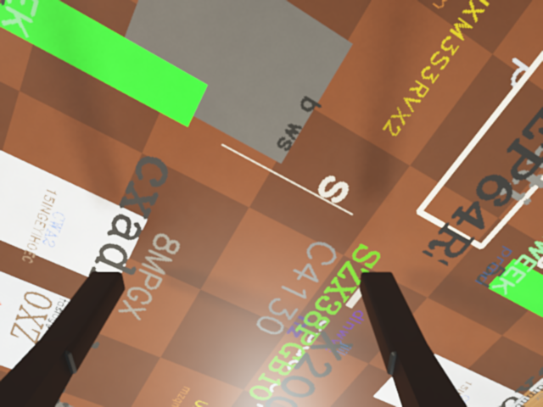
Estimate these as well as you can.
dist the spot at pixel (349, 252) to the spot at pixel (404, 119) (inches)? Estimated: 1.8 inches.
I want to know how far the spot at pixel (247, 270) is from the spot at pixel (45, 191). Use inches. I get 2.7 inches.
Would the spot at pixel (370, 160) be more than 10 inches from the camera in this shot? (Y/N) N
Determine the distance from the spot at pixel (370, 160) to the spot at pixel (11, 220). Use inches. approx 4.6 inches
